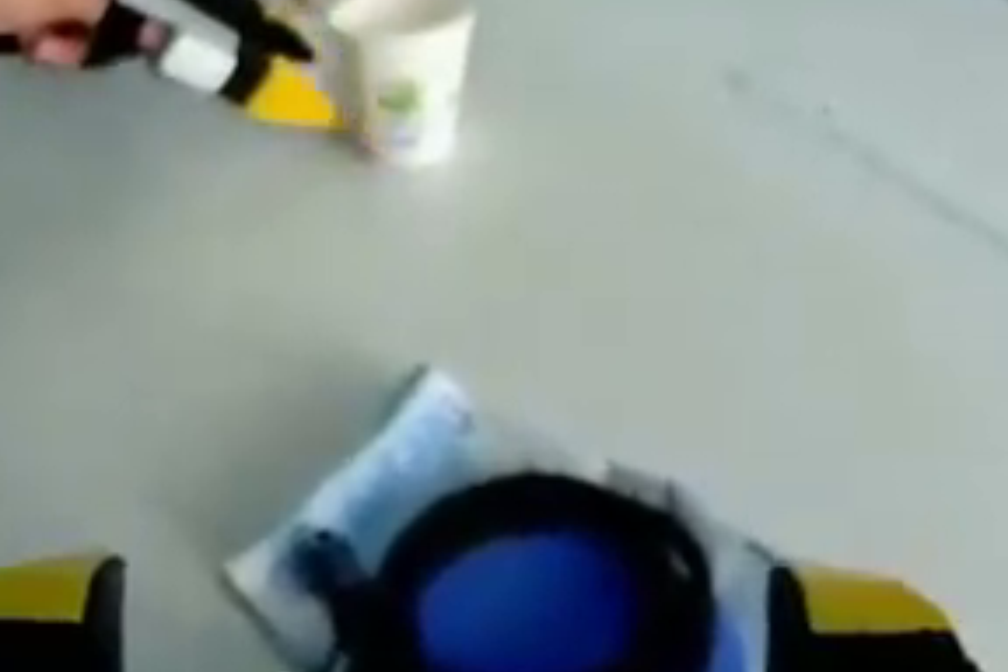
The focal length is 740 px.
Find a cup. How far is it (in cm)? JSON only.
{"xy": [425, 75], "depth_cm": 36.6}
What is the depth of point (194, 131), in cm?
44.2
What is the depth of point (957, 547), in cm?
20.6
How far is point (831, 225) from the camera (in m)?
0.353
